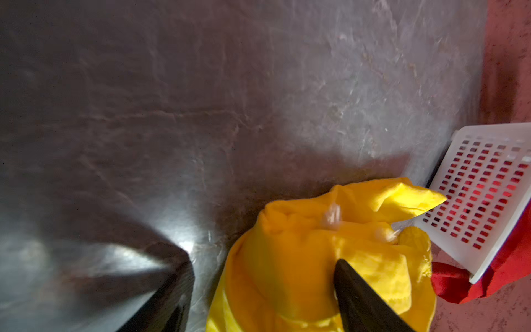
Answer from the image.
How far to the side of the end effector does the white basket at pixel (482,178) lie?
It's 35.3 centimeters right.
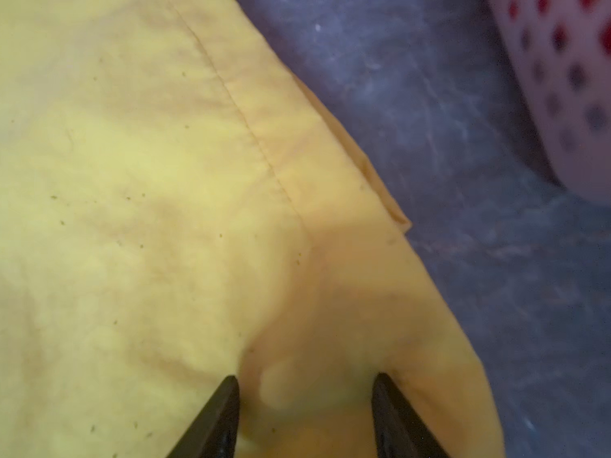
How far to the side of the end effector does the white perforated basket at pixel (603,58) lie?
It's 7.3 centimeters right.
